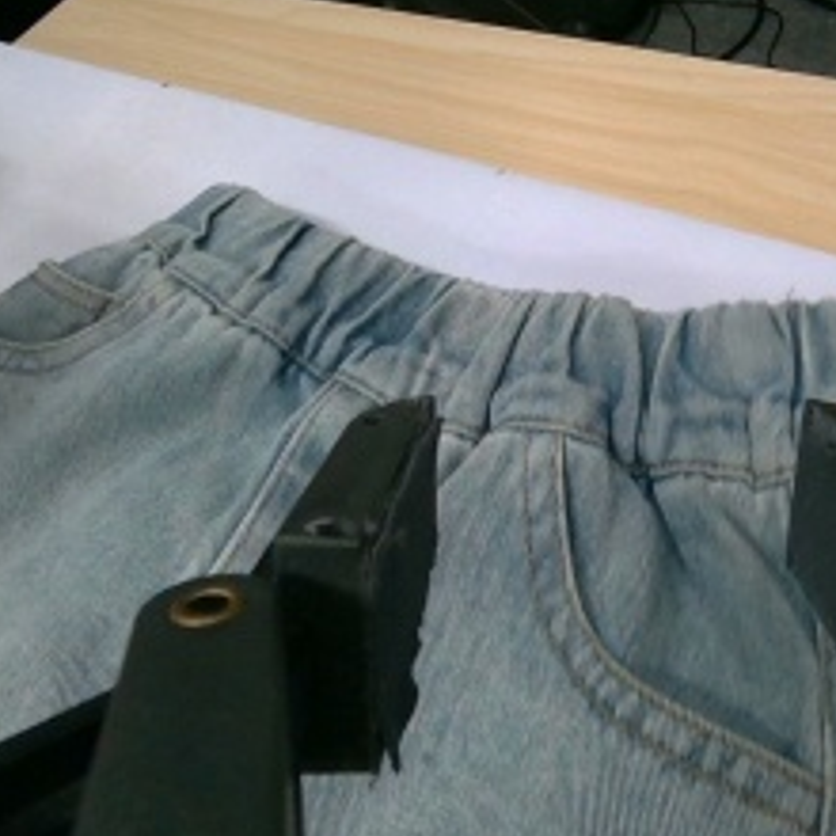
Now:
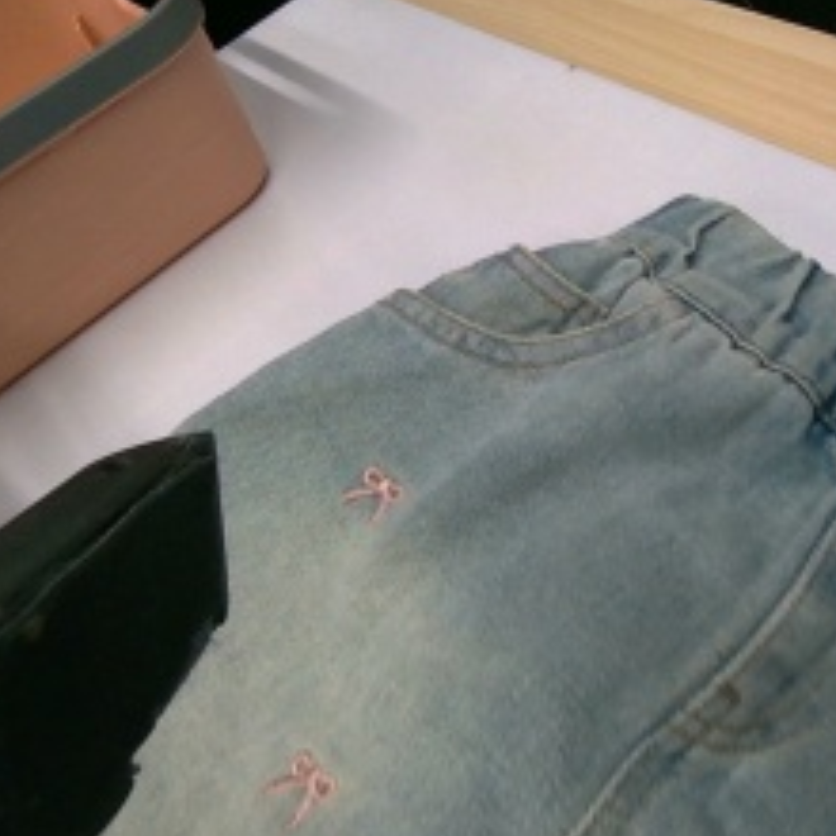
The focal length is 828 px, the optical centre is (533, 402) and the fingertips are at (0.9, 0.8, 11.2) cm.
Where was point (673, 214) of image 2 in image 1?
[194, 205]
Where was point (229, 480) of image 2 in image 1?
out of view
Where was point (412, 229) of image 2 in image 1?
[12, 265]
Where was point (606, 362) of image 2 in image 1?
[111, 350]
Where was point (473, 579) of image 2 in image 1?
[6, 572]
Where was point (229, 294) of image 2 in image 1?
out of view
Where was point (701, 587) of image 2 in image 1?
[180, 530]
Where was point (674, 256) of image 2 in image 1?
[185, 242]
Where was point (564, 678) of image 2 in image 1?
[53, 637]
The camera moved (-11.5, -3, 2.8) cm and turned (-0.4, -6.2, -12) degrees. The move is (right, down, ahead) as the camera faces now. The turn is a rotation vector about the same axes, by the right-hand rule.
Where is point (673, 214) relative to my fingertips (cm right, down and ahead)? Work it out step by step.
In image 1: (194, 205)
Lens distortion: small
Without the rotation = (194, 205) rotated by (0.4, 6.2, 12) degrees = (340, 151)
Parallax in x = 340 - 673 = -333 px
Pixels from centre = 340 - 533 = -193 px
Depth = (focal length * move right - pixels from centre * move ahead) / parallax = (828 * (-11.5) - (-193) * 2.8) / (-333) = (-9522 - (-540.4)) / (-333) = -8981.6 / (-333) = 27.0 cm
Right of the camera = (x - centre x) * depth / focal length = (673 - 533) * 27.0 / 828 = 4.6 cm
Down from the camera = (y - centre y) * depth / focal length = (214 - 402) * 27.0 / 828 = -6.1 cm
From the fingertips = (right, down, depth) - fingertips = (4.6, -6.1, 27.0) - (0.9, 0.8, 11.2) = (3.7, -6.9, 15.8) cm
Would the fingertips close on that exact spot? no
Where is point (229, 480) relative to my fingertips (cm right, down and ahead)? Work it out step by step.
In image 1: out of view, so can't triangulate
Depth ≈ 25.5 cm
Right of the camera = (x - centre x) * depth / focal length = (229 - 533) * 25.5 / 828 = -9.4 cm
Down from the camera = (y - centre y) * depth / focal length = (480 - 402) * 25.5 / 828 = 2.4 cm
From the fingertips = (right, down, depth) - fingertips = (-9.4, 2.4, 25.5) - (0.9, 0.8, 11.2) = (-10.3, 1.6, 14.3) cm
Would the fingertips close on that exact spot? no
